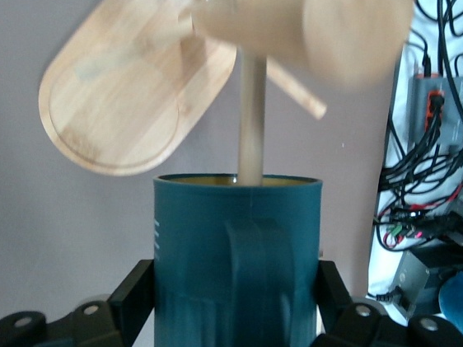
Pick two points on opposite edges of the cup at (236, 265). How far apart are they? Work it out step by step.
True span ≈ 6.5 cm
Edge pixels: (155, 265), (317, 265)
Apparent span = 317 - 155 = 162 px
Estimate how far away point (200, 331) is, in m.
0.11
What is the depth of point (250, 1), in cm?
8.8
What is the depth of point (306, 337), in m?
0.12
